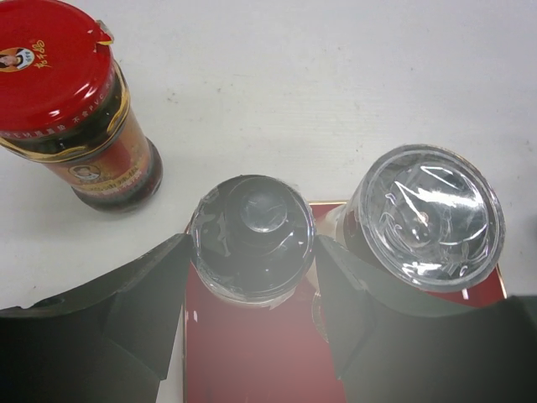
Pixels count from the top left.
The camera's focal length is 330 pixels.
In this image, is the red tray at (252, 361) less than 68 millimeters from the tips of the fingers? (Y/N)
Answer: N
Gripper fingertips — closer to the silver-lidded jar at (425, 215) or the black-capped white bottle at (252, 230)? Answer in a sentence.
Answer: Of the silver-lidded jar at (425, 215) and the black-capped white bottle at (252, 230), the one closer to the gripper's fingertips is the black-capped white bottle.
